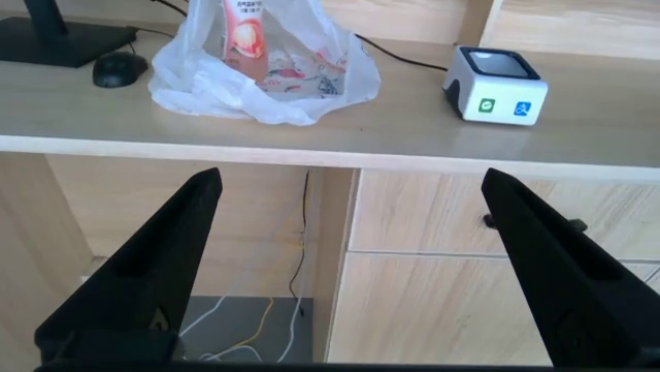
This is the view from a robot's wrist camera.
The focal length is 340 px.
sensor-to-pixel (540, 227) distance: 10 centimetres.
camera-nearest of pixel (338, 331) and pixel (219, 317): Pixel (338, 331).
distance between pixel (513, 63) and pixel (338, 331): 47 centimetres.
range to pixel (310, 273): 114 centimetres.
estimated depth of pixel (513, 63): 44 centimetres.
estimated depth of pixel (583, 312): 8 centimetres.
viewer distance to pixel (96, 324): 7 centimetres.
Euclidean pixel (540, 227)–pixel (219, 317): 123 centimetres.
